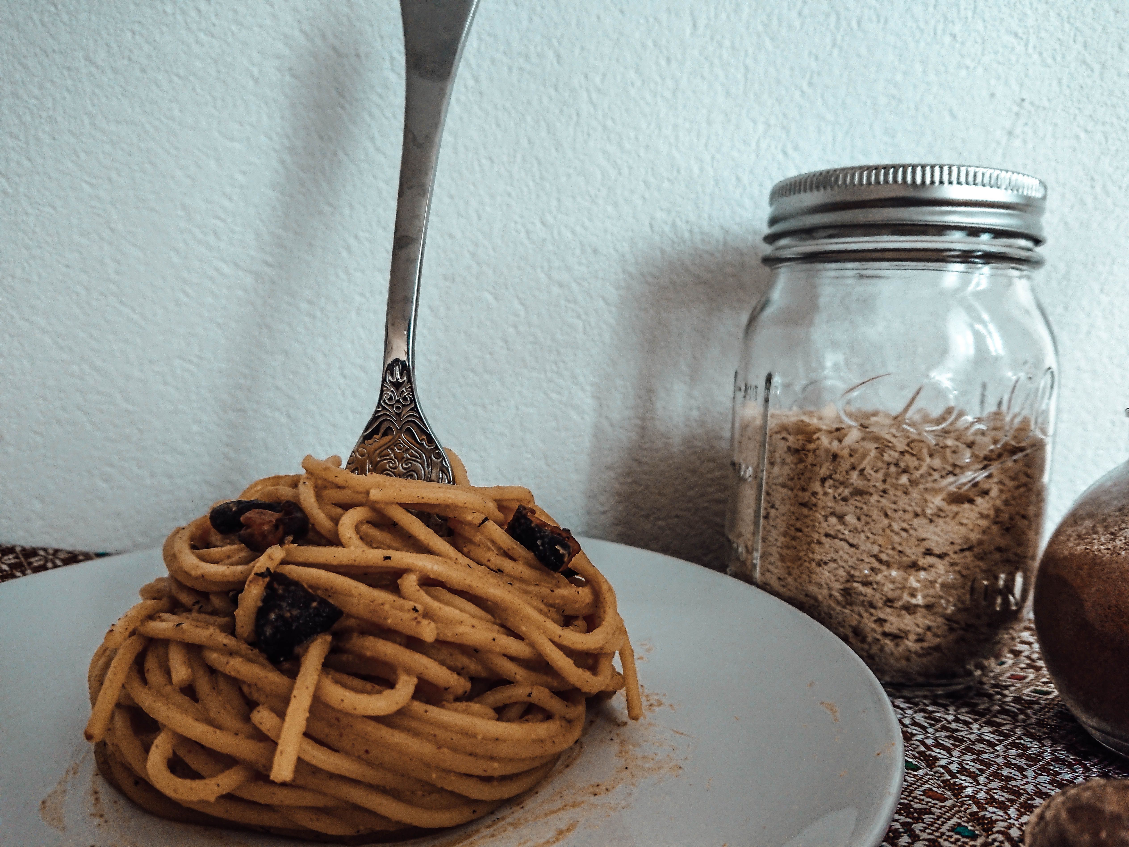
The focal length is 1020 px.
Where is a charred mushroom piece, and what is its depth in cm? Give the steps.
Location: (290, 617)
Endpoints: (261, 649), (312, 592)
Span in the image = √((312 − 261)² + (649 − 592)²) = 76 px
Real span ≈ 1.5 cm
Depth = focal length × real span ÷ span in the image = 1020 × 1.5 ÷ 76 = 20.1 cm
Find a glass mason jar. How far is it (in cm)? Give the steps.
Location: (898, 414)
Endpoints: (893, 689), (902, 165)
Span in the image = √((902 − 893)² + (689 − 165)²) = 524 px
Real span ≈ 13.4 cm
Depth = focal length × real span ÷ span in the image = 1020 × 13.4 ÷ 524 = 26.1 cm
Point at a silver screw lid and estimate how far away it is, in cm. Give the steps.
Location: (909, 199)
Endpoints: (769, 199), (1044, 199)
Span in the image = 1044 − 769 = 275 px
Real span ≈ 6.8 cm
Depth = focal length × real span ÷ span in the image = 1020 × 6.8 ÷ 275 = 25.2 cm
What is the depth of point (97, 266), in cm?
32.0
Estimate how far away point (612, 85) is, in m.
0.32
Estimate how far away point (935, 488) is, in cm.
25.1
